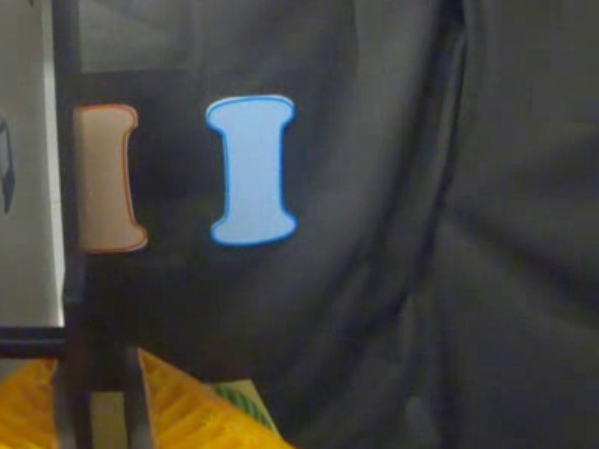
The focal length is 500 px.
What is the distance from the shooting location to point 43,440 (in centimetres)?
8.6

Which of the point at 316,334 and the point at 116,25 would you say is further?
the point at 316,334

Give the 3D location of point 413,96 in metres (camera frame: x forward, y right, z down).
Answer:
(0.763, 0.193, -0.219)

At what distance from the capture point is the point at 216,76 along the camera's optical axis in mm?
742

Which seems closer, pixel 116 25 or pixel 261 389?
pixel 116 25

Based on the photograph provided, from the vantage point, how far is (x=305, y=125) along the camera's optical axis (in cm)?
78.7

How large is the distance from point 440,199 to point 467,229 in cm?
7.8

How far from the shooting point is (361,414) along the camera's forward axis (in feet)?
3.313

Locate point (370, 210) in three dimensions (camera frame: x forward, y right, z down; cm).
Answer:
(81.2, 11.8, -2.3)

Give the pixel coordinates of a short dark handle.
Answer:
(3, 340)

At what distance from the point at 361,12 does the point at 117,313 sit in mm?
728

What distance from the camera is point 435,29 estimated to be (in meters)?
0.748

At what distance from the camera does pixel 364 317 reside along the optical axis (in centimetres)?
91.2

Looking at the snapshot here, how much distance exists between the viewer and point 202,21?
70.9cm

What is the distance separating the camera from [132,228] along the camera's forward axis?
794mm

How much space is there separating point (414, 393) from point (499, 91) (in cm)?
67.2

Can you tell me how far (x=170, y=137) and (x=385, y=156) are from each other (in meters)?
0.349
